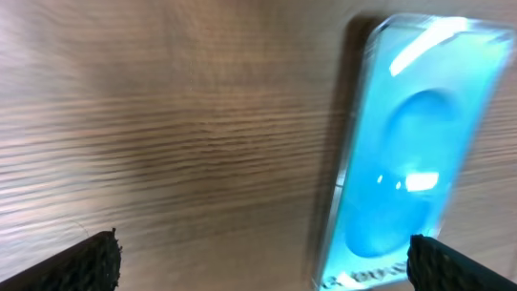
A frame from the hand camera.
Input: Along the approach direction, how far must the gripper still advance to reach the phone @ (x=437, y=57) (mm)? Use a full sentence.
Output: Along the gripper's pointing direction, the phone lies ahead of the fingertips by 53 mm.
Input: In the wrist camera, up or down from the end effector centerline, how far is the phone (mm)? Use a full sentence.
Output: Relative to where the jaws point in the wrist view, the phone is 48 mm up.
Input: The phone sits on which side of the fingers, left or right? Use a full sentence.
Output: To center on the phone, the arm must translate right.
